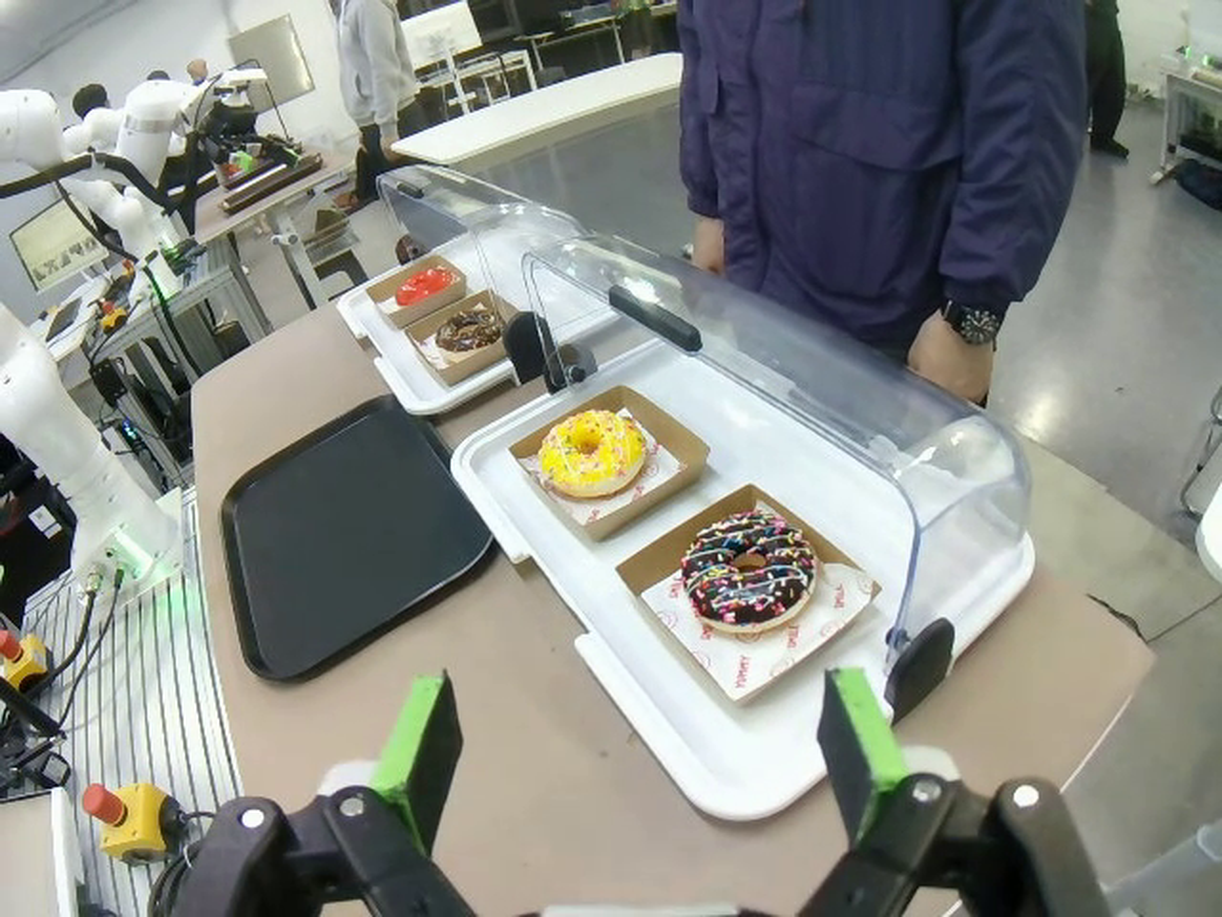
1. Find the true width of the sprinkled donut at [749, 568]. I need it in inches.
approx. 3.5 inches
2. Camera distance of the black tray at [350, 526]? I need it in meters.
approx. 0.648 meters
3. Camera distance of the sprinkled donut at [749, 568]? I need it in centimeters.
approx. 45.7 centimeters
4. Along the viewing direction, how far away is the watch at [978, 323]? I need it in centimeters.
approx. 60.0 centimeters
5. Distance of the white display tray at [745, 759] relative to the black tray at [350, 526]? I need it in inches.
approx. 17.4 inches
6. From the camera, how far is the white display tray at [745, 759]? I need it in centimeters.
approx. 39.2 centimeters
